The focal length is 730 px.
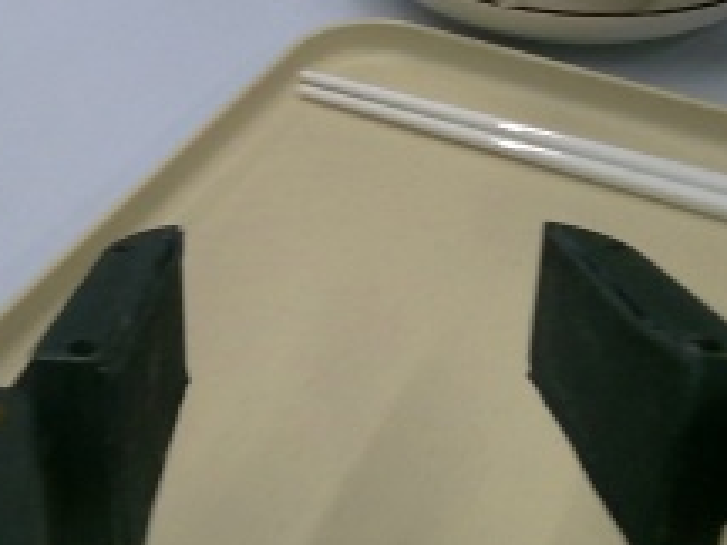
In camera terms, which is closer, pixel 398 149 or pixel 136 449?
pixel 136 449

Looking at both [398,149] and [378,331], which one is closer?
[378,331]

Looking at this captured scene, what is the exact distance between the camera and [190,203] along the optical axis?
0.225 meters

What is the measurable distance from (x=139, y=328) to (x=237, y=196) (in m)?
0.155

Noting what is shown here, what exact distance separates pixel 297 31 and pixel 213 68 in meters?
0.039

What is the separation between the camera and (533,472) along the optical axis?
172mm

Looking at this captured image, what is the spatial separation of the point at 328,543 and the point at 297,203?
0.340ft

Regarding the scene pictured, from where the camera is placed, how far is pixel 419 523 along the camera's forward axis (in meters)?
0.164

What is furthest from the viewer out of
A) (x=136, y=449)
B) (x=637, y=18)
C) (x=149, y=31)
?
(x=149, y=31)

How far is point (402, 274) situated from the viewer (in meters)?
0.208

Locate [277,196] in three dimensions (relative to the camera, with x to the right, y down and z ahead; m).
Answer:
(-0.027, -0.024, 0.227)

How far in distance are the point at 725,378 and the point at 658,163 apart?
177 mm

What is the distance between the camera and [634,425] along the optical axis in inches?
3.25

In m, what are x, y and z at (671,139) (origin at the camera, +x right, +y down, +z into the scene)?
(0.098, -0.043, 0.243)

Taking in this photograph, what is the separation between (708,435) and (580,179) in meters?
0.167

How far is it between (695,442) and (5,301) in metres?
0.188

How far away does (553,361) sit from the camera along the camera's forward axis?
10.1cm

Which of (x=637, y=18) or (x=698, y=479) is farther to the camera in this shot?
(x=637, y=18)

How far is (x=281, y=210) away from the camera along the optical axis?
22.4 cm

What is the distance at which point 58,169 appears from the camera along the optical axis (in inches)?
9.45

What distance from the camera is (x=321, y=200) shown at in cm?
22.7

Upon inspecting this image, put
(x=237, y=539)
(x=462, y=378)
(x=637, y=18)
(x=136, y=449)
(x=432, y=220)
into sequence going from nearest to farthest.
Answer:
(x=136, y=449)
(x=237, y=539)
(x=462, y=378)
(x=432, y=220)
(x=637, y=18)

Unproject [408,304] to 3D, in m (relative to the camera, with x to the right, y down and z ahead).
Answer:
(0.012, 0.009, 0.202)
